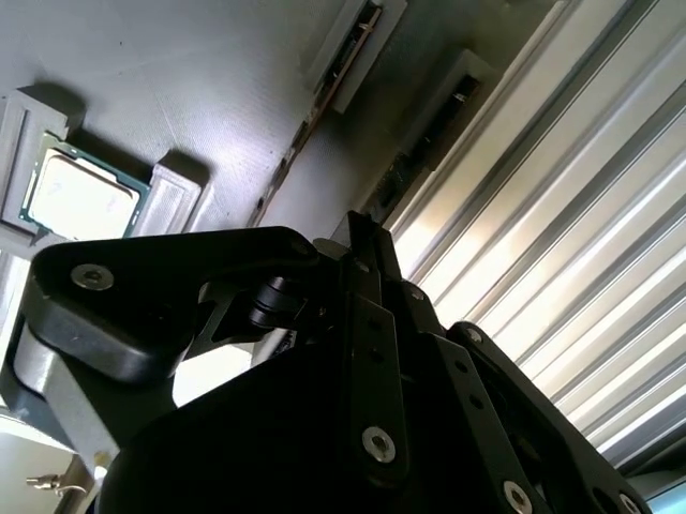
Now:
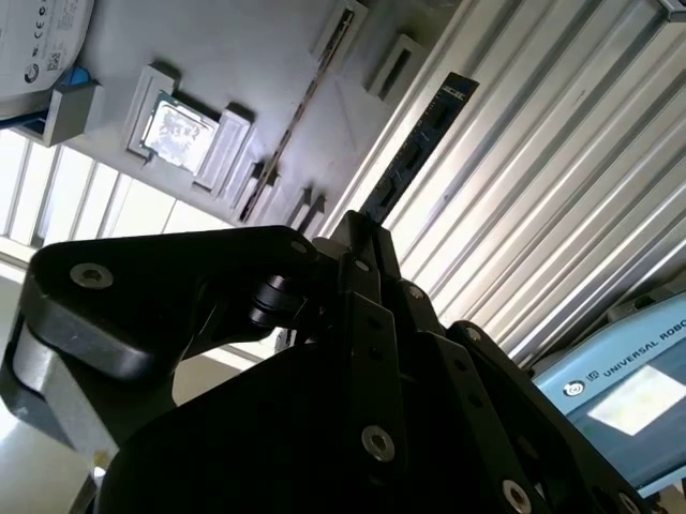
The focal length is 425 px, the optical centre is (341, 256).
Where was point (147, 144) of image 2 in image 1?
[32, 214]
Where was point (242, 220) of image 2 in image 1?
hidden
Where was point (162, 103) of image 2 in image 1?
[50, 153]
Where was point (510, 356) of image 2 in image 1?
hidden
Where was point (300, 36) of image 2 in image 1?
[286, 47]
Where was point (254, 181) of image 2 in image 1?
hidden
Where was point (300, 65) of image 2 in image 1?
[285, 95]
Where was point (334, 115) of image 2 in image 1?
[340, 172]
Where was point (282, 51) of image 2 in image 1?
[255, 71]
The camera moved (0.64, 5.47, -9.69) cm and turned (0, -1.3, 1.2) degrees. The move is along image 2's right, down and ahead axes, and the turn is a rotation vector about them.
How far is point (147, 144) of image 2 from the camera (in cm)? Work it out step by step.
Match in image 1: (32, 214)
Lens distortion: small
Corrected for the turn = (32, 214) rotated by (0, 1.3, -1.2) degrees = (46, 221)
Parallax in x = 46 - 147 = -101 px
Pixels from centre = 46 - 341 = -295 px
Depth = (focal length * move right - pixels from centre * move ahead) / parallax = (425 * 0.64 - (-295) * (-9.69)) / (-101) = (272 - 2858.55) / (-101) = -2586.55 / (-101) = 25.6 cm
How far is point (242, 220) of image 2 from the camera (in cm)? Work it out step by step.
Match in image 1: hidden, so can't triangulate
Depth ~ 26.8 cm
